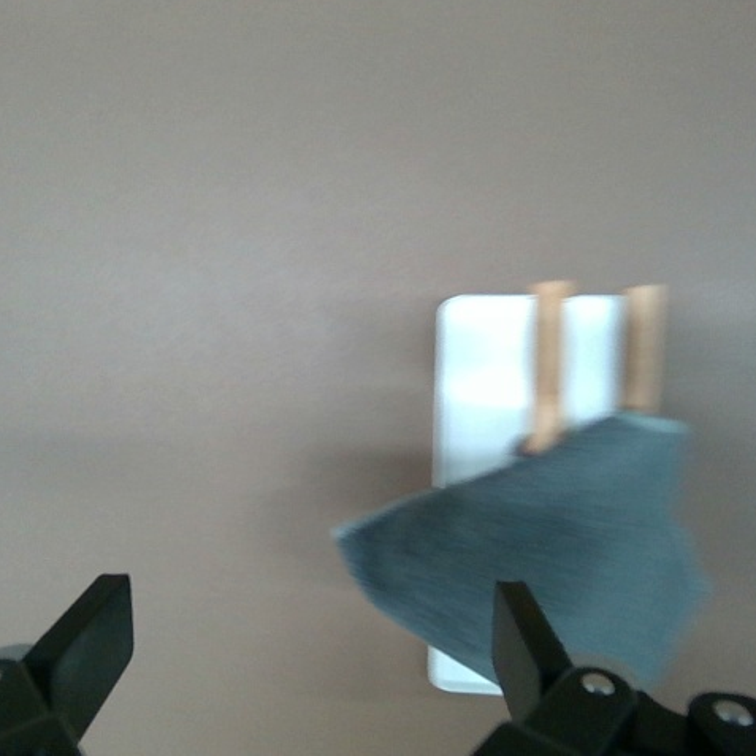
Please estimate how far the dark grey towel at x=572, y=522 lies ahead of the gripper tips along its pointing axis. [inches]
About 3.2 inches
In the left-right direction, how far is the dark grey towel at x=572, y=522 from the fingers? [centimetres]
9.8 centimetres right
